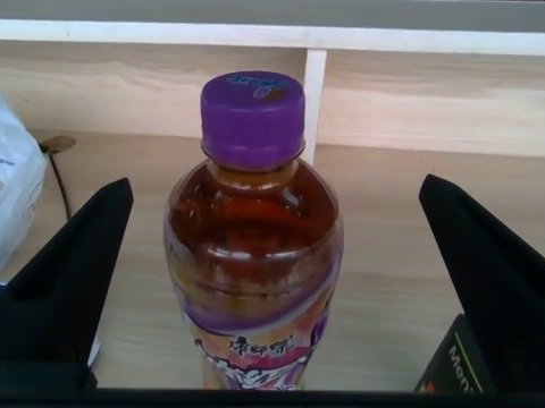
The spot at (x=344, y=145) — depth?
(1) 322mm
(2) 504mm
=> 2
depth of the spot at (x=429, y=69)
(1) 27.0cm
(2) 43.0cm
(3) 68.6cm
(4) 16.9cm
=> 2
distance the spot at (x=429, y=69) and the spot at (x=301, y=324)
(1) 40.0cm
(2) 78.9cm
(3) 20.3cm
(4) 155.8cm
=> 1
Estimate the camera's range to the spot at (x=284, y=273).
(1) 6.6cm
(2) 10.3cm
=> 2
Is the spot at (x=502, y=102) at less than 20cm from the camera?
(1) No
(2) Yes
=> 1
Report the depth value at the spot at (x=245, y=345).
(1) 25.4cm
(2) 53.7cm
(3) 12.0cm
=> 3
